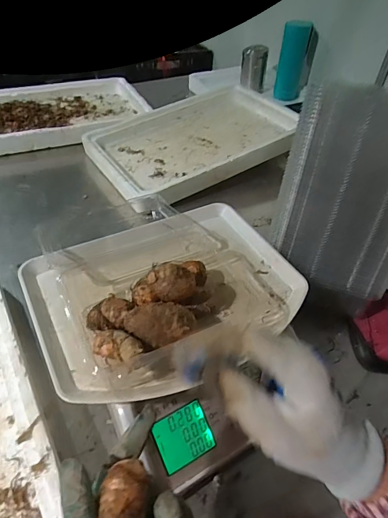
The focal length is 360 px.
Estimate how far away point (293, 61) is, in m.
1.072
